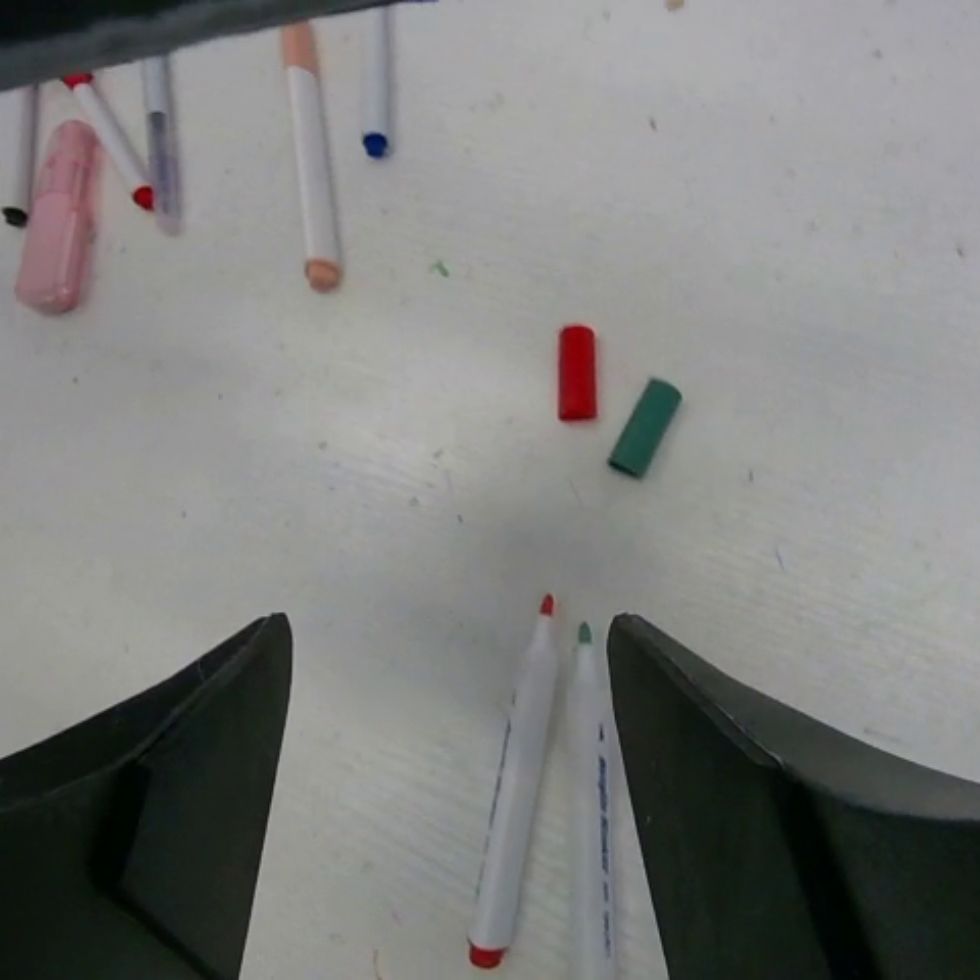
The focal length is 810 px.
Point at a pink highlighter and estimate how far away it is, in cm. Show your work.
Location: (58, 215)
Edges: (31, 210), (95, 223)
Size in pixels = √((95 − 31)² + (223 − 210)²) = 65 px
Actual size ≈ 2.6 cm
Depth = focal length × actual size ÷ size in pixels = 810 × 2.6 ÷ 65 = 32.4 cm
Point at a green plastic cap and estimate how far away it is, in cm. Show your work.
Location: (644, 429)
Edges: (623, 473), (668, 382)
Size in pixels = √((668 − 623)² + (473 − 382)²) = 102 px
Actual size ≈ 3.2 cm
Depth = focal length × actual size ÷ size in pixels = 810 × 3.2 ÷ 102 = 25.4 cm
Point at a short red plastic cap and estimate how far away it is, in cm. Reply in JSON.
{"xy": [574, 374], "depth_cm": 26.3}
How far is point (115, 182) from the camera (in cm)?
34.2
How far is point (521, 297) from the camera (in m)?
0.281
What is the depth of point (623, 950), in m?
0.234
